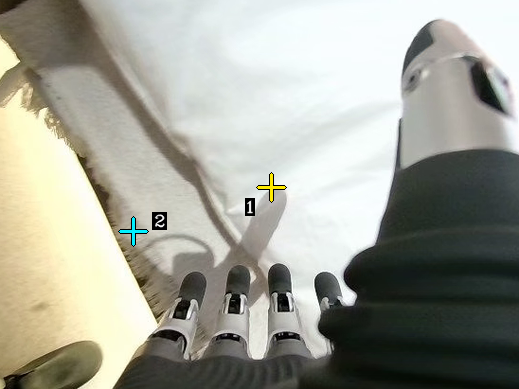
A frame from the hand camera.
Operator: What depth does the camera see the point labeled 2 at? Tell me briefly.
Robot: The distance between the lens and the point labeled 2 is 0.310 m.
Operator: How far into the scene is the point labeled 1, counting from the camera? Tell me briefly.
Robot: The range from the camera to the point labeled 1 is 0.212 m.
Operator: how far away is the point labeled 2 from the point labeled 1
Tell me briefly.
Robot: The distance of the point labeled 1 from the point labeled 2 is about 0.178 m.
